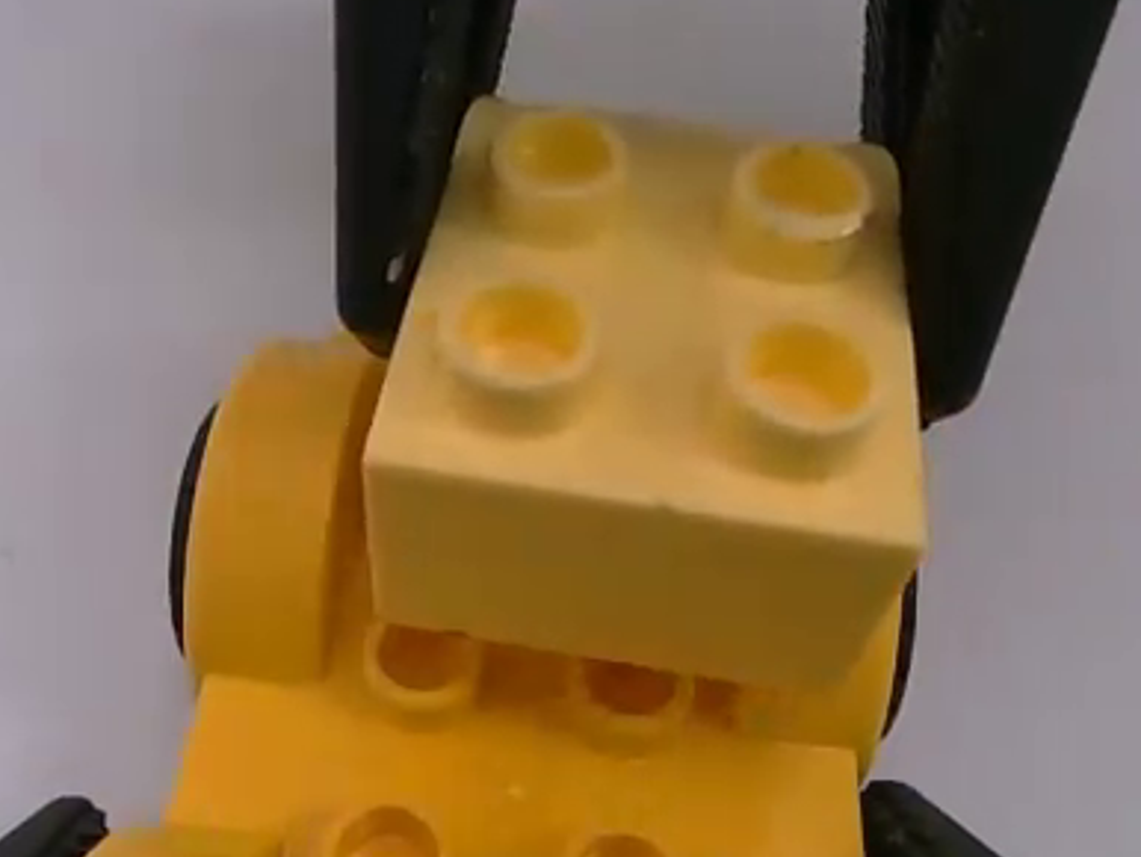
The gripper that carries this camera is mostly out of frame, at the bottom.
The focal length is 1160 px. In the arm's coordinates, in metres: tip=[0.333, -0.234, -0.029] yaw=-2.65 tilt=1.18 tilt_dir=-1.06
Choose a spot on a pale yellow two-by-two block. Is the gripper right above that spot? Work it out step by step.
Pale yellow two-by-two block: at (651, 294)
Spot straight below the gripper: (474, 855)
Gap right in the image ~ 0.014 m
Gap up in the image ~ 0.020 m
Image right, in the arm's axes = (cos(yaw), sin(yaw)) = (cos(-2.65), sin(-2.65)) = (-0.882, -0.472)
Image up, in the arm's axes = (-sin(yaw), cos(yaw)) = (0.472, -0.882)
Move = gap right * image right + gap up * image up = 0.014 * (-0.882, -0.472) + 0.020 * (0.472, -0.882) = (-0.003, -0.024) m
Target = tip + move = (0.333, -0.234) + (-0.003, -0.024) = (0.330, -0.258) m
Distance to move = sqrt((-0.003)**2 + (-0.024)**2) = 0.024 m
Lined up (within 0.02 m)? 0.024 >= 0.02, so no
